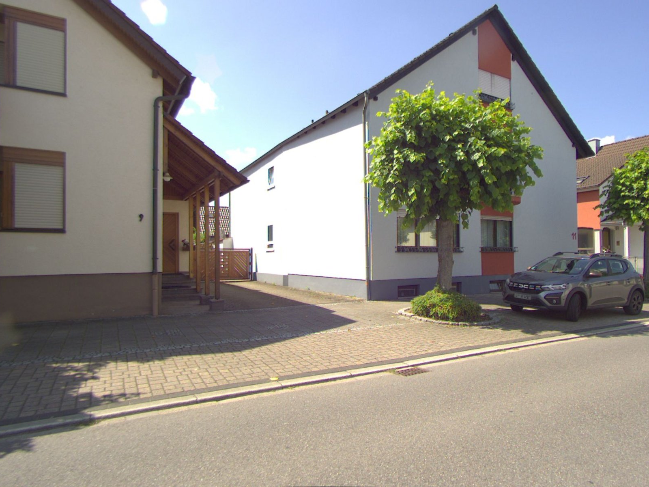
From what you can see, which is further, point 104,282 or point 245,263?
point 245,263

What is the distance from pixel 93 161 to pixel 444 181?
25.7ft

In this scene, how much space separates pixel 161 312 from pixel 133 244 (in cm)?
163

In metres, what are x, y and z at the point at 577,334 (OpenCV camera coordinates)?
(4.92, 1.69, 7.69)

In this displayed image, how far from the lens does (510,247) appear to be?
15769 millimetres

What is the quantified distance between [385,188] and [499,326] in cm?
375

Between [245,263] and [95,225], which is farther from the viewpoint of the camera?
[245,263]

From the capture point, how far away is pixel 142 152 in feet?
30.6

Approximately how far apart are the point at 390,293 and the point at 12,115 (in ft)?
34.0

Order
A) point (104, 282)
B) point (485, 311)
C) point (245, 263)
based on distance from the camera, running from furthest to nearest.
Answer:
point (245, 263) > point (485, 311) > point (104, 282)

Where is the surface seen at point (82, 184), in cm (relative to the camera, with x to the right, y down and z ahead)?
(-524, -123, 874)

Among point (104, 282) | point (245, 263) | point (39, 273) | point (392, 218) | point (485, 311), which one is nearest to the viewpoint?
point (39, 273)

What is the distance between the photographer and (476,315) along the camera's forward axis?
9.03 m

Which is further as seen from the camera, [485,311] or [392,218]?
[392,218]

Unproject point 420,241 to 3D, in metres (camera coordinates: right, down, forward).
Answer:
(3.38, -0.07, 13.98)

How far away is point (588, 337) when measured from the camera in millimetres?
7267

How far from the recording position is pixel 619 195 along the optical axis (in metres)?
14.5

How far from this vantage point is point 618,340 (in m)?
6.92

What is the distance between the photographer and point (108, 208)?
8.97 meters

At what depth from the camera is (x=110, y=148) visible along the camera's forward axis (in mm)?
8999

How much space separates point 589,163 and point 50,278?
104 feet

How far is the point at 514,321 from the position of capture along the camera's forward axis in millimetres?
8581

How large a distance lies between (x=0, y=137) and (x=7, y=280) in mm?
2747
